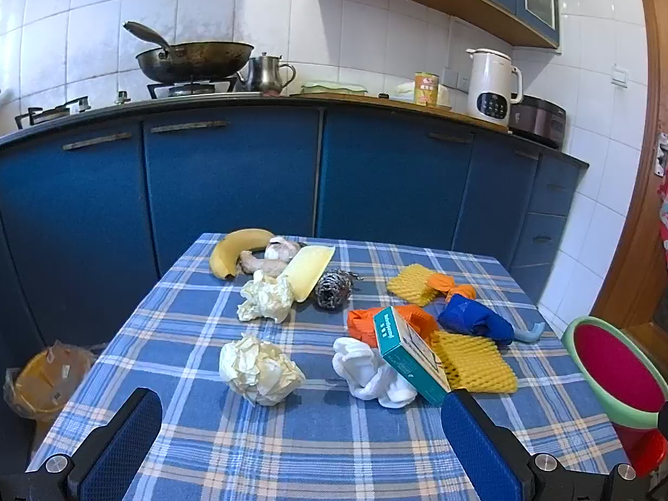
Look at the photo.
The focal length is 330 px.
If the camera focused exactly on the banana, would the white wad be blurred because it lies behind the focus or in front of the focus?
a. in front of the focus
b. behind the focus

a

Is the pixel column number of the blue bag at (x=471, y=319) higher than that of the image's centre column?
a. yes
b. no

a

